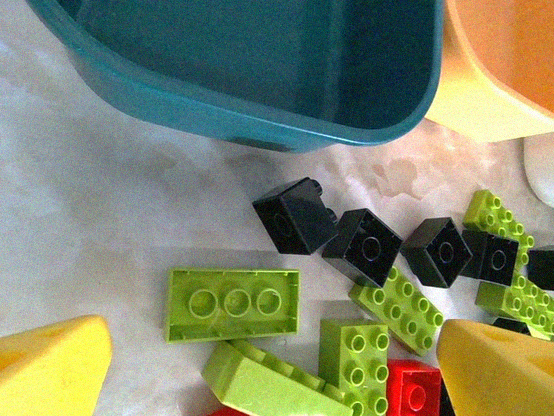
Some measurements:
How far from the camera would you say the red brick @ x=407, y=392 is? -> about 18.5 centimeters
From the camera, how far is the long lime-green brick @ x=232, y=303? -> about 15.8 centimeters
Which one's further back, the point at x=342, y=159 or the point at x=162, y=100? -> the point at x=342, y=159
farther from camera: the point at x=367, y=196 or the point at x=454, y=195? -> the point at x=454, y=195
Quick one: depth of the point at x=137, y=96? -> about 11.6 centimeters
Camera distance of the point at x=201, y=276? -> about 15.3 centimeters
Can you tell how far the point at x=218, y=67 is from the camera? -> about 17.4 centimeters
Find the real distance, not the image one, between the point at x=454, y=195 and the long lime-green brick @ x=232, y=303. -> about 18.5 centimeters
